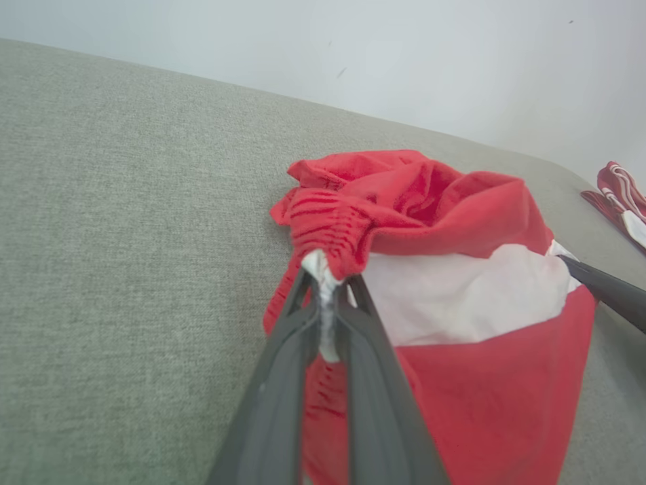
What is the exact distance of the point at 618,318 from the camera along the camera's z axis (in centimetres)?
26.0

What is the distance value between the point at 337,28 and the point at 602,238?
45.6 cm

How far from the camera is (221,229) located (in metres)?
0.173

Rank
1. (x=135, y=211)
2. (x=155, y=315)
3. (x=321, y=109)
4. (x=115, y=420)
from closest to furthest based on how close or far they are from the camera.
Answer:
(x=115, y=420) → (x=155, y=315) → (x=135, y=211) → (x=321, y=109)

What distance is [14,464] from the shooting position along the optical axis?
0.089 metres

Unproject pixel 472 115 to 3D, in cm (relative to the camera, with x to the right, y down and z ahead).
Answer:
(30.3, -25.6, 66.9)

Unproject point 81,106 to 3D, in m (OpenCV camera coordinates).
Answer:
(-0.157, -0.088, 0.211)

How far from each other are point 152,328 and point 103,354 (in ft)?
0.061

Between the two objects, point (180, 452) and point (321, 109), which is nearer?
point (180, 452)

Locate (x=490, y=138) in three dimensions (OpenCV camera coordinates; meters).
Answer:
(0.365, -0.227, 0.717)

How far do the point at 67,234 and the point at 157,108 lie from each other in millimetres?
136

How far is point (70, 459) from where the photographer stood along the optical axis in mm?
94

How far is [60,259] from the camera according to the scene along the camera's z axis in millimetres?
133

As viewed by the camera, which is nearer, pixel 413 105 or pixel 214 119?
pixel 214 119

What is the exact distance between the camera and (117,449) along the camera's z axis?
10.0cm

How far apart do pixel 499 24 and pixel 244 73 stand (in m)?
0.437

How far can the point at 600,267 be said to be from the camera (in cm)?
30.7

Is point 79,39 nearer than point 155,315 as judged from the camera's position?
No

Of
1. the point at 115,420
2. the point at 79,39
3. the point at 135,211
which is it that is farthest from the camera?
the point at 79,39

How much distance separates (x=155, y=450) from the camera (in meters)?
0.103

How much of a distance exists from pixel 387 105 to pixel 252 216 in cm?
50.4

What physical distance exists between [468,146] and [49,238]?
0.453m

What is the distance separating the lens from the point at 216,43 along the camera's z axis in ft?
1.549
